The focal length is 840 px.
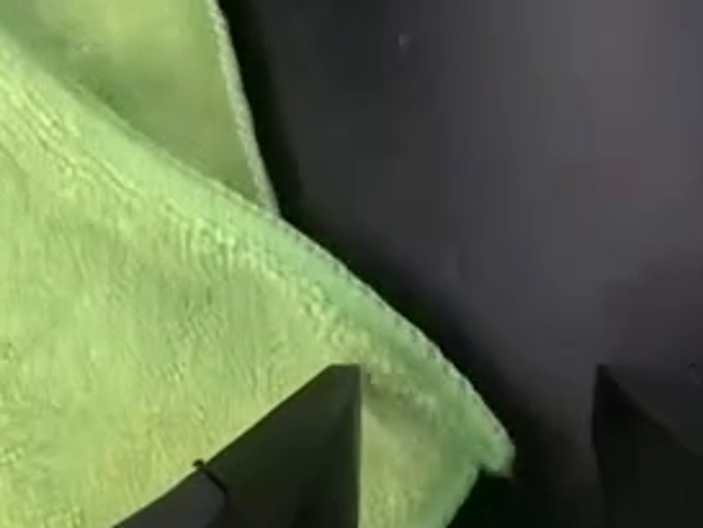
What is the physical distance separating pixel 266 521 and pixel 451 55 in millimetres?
94

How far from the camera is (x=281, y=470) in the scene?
0.074 meters

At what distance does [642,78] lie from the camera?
0.125 m

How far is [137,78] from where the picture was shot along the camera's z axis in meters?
0.145

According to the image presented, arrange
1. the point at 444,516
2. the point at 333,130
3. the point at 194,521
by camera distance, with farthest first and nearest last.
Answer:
the point at 333,130 → the point at 444,516 → the point at 194,521

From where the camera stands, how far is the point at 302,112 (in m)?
0.147

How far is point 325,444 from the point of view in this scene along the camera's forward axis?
8.0 centimetres

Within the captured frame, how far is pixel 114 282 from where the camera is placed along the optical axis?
0.140m

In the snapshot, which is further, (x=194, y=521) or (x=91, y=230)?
(x=91, y=230)

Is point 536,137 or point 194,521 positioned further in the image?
point 536,137

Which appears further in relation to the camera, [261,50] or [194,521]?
[261,50]

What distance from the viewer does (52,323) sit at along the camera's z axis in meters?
0.144

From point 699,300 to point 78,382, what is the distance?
10.0 cm

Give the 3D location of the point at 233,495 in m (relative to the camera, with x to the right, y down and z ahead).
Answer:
(-0.010, 0.019, 0.069)

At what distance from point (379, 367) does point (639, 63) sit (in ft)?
0.200

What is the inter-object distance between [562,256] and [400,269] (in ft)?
0.086

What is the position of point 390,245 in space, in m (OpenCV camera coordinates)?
(0.007, -0.003, 0.137)

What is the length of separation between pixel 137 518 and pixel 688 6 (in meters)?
0.107

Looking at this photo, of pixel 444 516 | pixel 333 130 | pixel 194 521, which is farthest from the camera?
pixel 333 130

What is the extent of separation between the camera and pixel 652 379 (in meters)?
0.096

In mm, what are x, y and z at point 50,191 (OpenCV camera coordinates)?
(-51, -12, 145)

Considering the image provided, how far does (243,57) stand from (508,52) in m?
0.050

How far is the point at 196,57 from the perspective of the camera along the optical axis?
145 mm
